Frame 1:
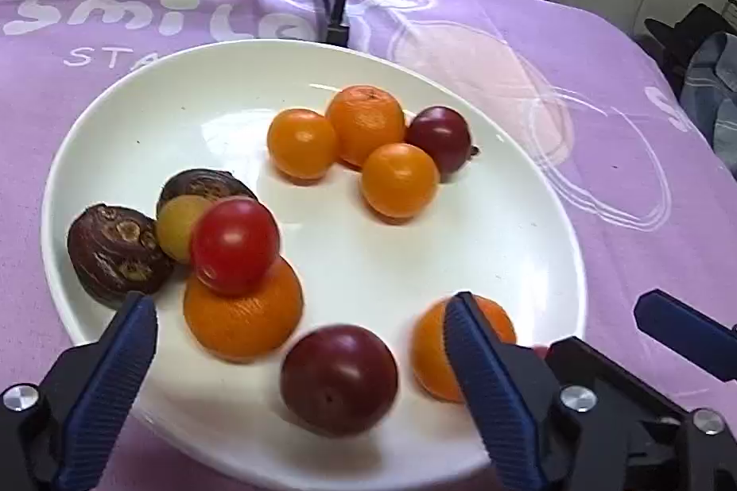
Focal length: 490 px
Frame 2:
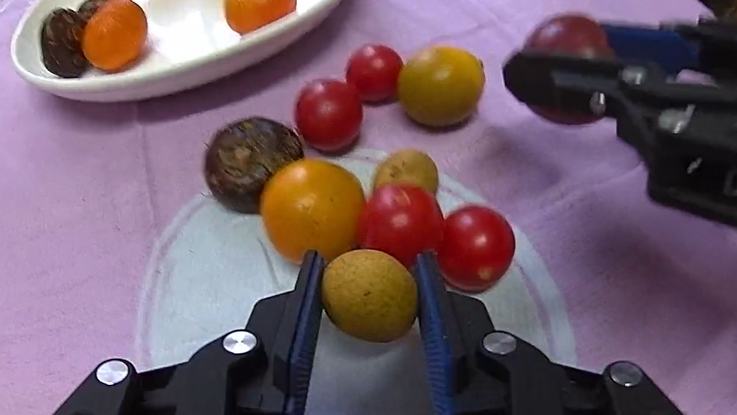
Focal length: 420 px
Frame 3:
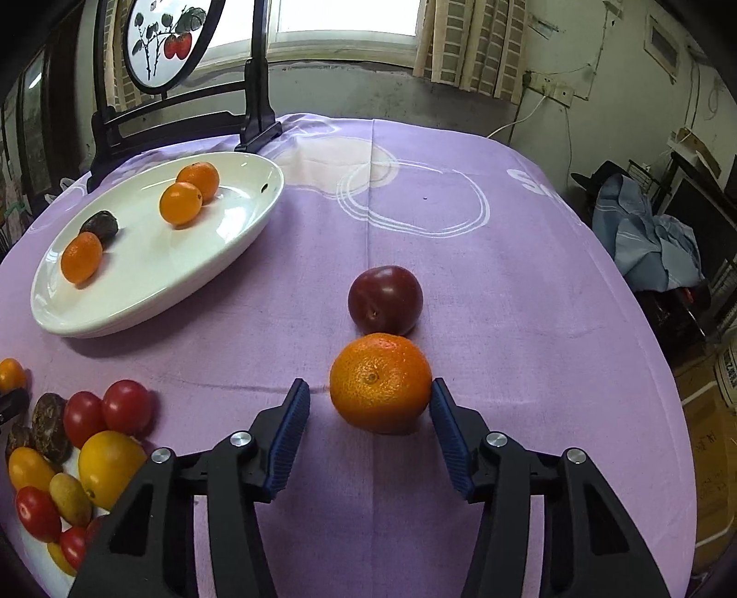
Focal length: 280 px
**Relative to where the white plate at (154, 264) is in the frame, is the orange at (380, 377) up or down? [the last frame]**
down

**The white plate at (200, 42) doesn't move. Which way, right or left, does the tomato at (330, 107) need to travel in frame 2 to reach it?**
left

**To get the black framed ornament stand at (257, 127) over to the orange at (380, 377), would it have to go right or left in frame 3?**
right

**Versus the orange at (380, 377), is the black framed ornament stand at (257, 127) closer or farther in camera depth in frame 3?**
farther

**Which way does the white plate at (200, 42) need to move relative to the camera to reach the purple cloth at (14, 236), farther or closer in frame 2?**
closer

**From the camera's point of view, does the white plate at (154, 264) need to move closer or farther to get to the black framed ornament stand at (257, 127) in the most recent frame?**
farther

